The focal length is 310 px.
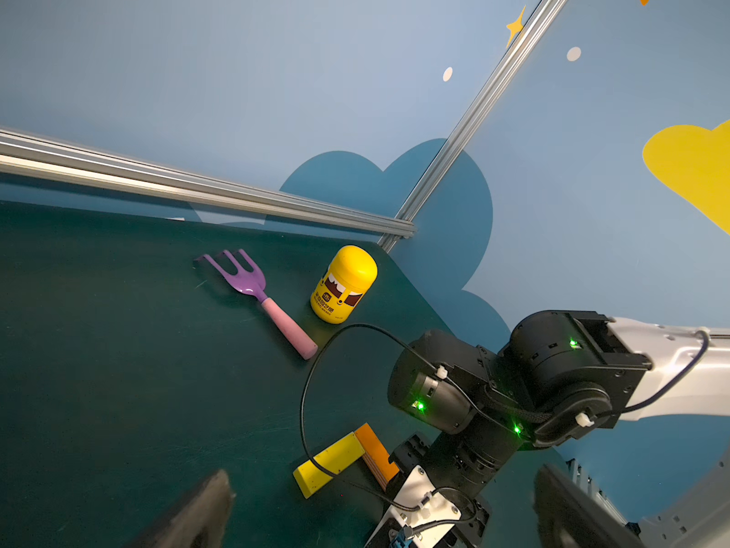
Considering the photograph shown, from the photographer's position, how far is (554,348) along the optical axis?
21.1 cm

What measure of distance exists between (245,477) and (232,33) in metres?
0.460

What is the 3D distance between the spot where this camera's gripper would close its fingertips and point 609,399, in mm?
193

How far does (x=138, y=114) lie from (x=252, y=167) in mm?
151

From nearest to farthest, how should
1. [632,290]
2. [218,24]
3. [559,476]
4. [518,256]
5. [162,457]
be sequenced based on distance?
[559,476]
[162,457]
[218,24]
[632,290]
[518,256]

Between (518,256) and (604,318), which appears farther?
(518,256)

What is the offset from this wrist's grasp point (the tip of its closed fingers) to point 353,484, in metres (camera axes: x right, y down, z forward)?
(-0.018, 0.162, 0.236)

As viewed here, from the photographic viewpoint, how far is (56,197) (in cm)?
38.6

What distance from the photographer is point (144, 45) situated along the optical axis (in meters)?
0.357

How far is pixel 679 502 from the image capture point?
0.321 metres

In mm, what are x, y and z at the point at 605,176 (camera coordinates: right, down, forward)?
(473, -177, 584)

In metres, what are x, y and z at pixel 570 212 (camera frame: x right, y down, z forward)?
(0.428, -0.118, 0.619)

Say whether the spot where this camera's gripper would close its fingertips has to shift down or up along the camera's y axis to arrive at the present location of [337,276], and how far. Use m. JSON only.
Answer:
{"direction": "up", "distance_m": 0.051}

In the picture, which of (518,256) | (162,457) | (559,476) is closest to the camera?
(559,476)

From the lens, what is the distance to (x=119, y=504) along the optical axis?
0.231 m

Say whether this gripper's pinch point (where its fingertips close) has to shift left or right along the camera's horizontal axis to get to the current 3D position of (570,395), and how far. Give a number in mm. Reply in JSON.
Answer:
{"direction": "right", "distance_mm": 133}

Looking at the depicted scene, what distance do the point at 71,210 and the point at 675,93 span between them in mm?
932

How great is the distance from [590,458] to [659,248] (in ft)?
1.373

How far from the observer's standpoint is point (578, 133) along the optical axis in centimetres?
61.1

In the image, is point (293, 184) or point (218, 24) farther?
point (293, 184)

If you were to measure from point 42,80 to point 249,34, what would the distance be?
21.2 cm

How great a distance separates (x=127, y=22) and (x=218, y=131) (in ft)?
0.421

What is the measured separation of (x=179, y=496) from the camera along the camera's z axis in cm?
25.1

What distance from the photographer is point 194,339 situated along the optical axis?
35.6cm

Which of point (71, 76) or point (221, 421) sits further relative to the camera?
point (71, 76)

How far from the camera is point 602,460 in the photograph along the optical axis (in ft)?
1.931

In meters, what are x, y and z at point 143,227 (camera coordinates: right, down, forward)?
(-0.295, -0.056, 0.432)
